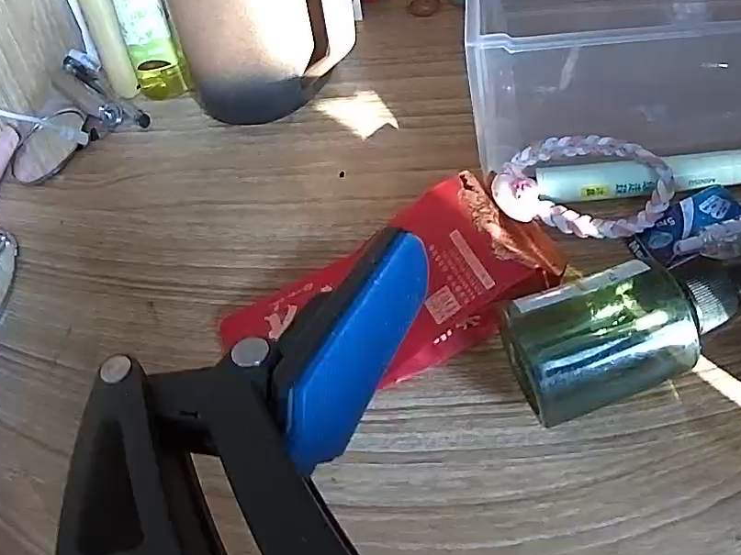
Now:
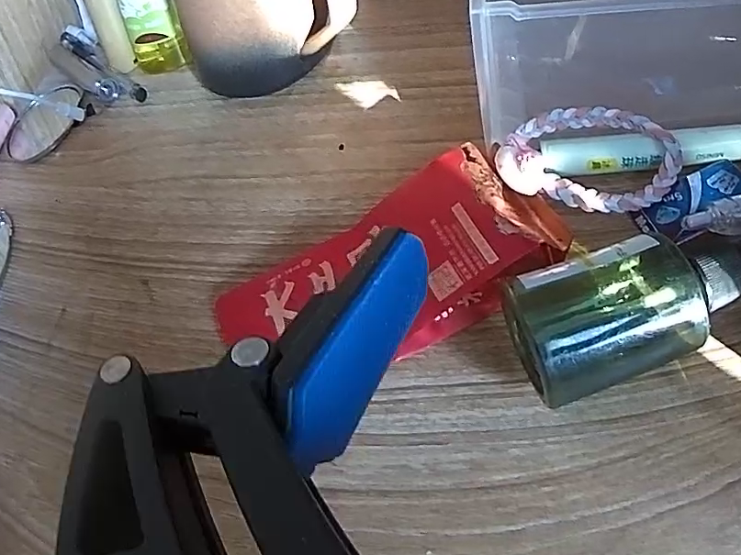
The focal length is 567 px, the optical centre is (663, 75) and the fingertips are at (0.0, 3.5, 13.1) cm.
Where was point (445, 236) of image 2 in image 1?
[443, 262]
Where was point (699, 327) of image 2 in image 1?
[690, 348]
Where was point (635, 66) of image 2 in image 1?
[628, 94]
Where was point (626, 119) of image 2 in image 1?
[619, 147]
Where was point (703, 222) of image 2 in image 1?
[695, 246]
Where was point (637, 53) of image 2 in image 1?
[630, 81]
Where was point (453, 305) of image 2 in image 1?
[451, 329]
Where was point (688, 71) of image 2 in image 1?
[679, 98]
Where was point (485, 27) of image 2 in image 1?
[480, 59]
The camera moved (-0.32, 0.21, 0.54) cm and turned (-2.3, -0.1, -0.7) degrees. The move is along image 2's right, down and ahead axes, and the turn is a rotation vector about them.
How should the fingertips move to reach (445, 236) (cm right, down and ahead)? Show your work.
Match in image 1: (443, 262)
Lens distortion: too large to triangulate
Estimated depth: about 17.1 cm
Right of the camera: about -7.1 cm
Down from the camera: about 5.3 cm
Offset = (right, down, depth) - fingertips = (-7.1, 5.3, 17.1) - (0.0, 3.5, 13.1) = (-7.1, 1.8, 4.0) cm
If I closed now, would that point be between the fingertips? no
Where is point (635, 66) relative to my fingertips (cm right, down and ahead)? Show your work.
Match in image 1: (628, 94)
Lens distortion: small
With the camera's turn undone = (628, 94) rotated by (2.3, 0.1, 0.7) degrees = (629, 71)
Parallax in x = 629 - 635 = -6 px, too small to triangulate
Estimated depth: about 21.7 cm
Right of the camera = (x - centre x) * depth / focal length = (635 - 663) * 21.7 / 567 = -1.1 cm
Down from the camera = (y - centre y) * depth / focal length = (66 - 75) * 21.7 / 567 = -0.3 cm
Offset = (right, down, depth) - fingertips = (-1.1, -0.3, 21.7) - (0.0, 3.5, 13.1) = (-1.1, -3.8, 8.6) cm
If I closed now, would that point be between the fingertips? no
